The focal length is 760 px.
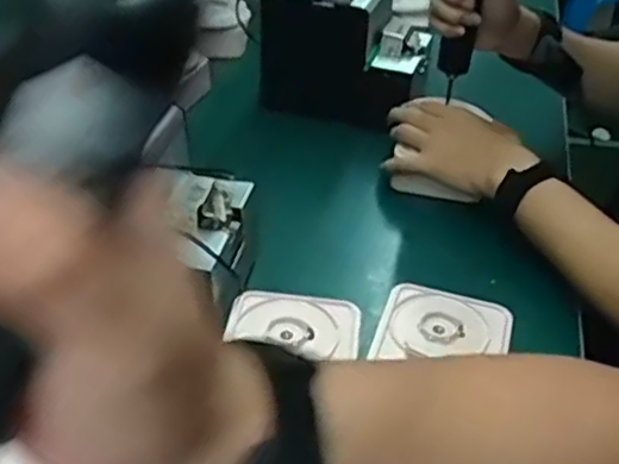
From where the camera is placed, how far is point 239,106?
1032mm

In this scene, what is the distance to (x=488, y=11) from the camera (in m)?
0.730

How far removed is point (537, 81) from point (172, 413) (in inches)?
28.34

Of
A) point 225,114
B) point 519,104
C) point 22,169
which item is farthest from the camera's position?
point 225,114

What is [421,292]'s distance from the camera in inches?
23.49

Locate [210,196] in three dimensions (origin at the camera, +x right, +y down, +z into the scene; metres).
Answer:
(-0.076, -0.028, 0.597)

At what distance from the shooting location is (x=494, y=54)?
0.806 metres

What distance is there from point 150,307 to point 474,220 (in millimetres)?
576

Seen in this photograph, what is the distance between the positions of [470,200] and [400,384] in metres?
0.487

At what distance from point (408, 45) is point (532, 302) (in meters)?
0.369

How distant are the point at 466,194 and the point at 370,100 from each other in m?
0.195

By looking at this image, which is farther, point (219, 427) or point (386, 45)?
point (386, 45)

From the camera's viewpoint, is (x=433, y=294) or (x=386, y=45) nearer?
(x=433, y=294)

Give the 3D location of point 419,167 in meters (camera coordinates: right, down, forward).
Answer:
(0.108, -0.064, 0.742)

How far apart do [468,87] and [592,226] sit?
0.882 ft

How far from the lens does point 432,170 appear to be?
733mm

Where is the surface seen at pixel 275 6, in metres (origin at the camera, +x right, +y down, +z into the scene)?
(-0.037, -0.249, 0.840)

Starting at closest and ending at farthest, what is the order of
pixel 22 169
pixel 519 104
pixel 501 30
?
pixel 22 169 → pixel 501 30 → pixel 519 104

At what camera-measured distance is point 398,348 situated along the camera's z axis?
55.0cm

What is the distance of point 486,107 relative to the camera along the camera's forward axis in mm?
851

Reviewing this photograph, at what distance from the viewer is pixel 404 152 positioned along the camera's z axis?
768 mm

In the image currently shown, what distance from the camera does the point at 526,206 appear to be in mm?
658

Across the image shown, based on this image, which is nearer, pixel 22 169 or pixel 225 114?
pixel 22 169
